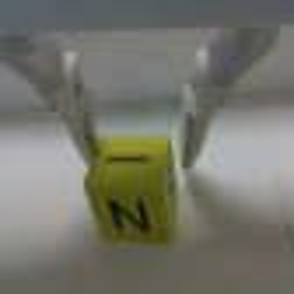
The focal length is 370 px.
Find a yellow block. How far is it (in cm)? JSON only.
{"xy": [131, 187], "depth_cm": 14.5}
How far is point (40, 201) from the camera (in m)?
0.193
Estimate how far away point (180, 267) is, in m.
0.152
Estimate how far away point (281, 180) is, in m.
0.180
